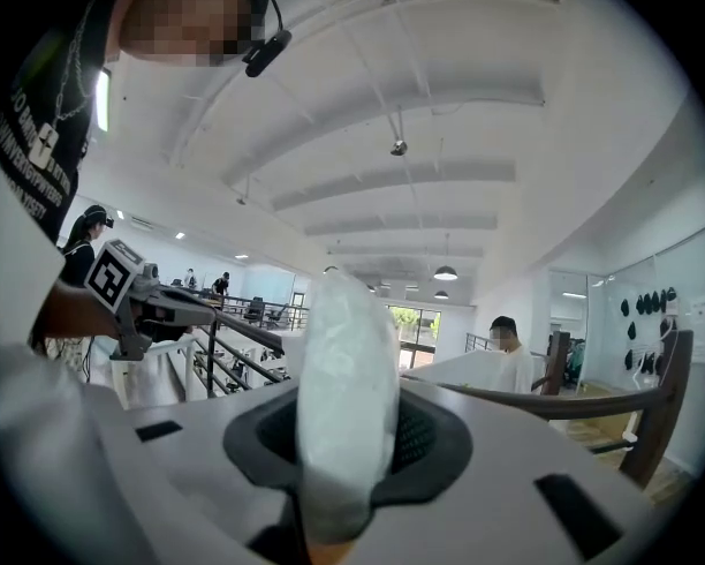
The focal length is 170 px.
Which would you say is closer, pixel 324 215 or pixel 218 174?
pixel 218 174

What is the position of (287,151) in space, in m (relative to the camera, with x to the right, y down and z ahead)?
(-1.011, -2.028, 2.242)

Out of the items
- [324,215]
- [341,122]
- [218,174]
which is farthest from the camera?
[324,215]

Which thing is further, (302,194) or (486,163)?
(302,194)

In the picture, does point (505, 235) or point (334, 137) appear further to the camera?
point (505, 235)

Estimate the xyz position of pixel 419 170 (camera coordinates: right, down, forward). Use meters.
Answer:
(1.166, -1.959, 2.611)

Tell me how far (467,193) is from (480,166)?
64.8 centimetres

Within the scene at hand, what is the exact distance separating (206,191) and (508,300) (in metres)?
7.026

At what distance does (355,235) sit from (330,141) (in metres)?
3.001

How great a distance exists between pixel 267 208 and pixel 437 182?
4.058 metres

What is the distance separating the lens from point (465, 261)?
191.62 inches

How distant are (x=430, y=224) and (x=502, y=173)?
197.2 cm

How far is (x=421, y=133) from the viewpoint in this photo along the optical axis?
1883mm

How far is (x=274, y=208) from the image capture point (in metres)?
4.247

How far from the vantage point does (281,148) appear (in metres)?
2.273

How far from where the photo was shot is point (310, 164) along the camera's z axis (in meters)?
2.809

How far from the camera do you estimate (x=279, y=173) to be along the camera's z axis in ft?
10.074

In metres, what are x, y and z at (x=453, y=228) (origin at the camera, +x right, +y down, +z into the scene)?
(2.355, -1.261, 3.644)

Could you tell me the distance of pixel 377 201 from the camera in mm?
3662

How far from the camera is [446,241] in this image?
14.170 feet

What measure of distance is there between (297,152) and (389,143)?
154.3cm

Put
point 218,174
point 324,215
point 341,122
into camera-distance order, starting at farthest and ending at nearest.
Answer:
point 324,215 > point 218,174 > point 341,122

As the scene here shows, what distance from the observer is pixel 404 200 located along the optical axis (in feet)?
11.287
